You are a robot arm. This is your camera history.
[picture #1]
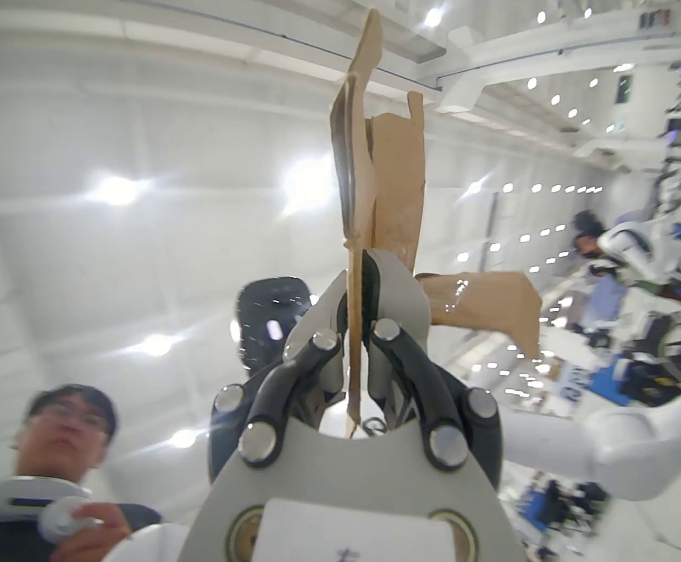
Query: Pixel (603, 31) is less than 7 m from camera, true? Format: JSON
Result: {"result": true}
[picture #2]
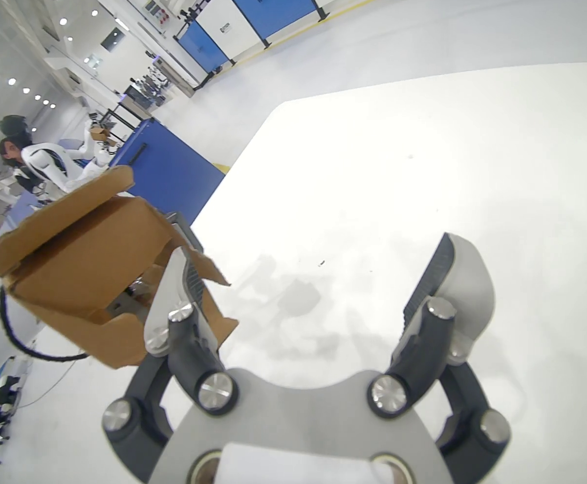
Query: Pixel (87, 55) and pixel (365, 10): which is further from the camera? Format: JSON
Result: {"result": "pixel (87, 55)"}
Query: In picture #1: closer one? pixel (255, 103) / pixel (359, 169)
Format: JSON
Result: {"result": "pixel (359, 169)"}
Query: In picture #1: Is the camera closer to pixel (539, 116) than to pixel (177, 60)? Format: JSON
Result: {"result": false}
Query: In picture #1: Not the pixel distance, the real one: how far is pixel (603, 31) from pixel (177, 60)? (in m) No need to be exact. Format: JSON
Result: {"result_m": 5.7}
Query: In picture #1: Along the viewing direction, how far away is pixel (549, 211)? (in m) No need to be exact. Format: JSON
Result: {"result_m": 6.1}
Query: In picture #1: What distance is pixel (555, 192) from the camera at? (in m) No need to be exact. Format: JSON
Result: {"result_m": 6.1}
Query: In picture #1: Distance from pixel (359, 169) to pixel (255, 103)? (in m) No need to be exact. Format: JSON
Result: {"result_m": 4.6}
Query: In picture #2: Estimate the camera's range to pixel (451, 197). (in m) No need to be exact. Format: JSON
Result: {"result_m": 0.3}
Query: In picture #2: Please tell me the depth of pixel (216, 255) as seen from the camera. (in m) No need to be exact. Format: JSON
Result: {"result_m": 0.5}
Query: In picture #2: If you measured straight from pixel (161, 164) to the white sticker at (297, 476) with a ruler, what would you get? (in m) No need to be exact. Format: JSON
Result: {"result_m": 1.5}
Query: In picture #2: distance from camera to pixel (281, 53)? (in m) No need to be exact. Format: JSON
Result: {"result_m": 3.2}
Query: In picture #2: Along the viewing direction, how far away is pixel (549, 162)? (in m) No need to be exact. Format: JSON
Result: {"result_m": 0.2}
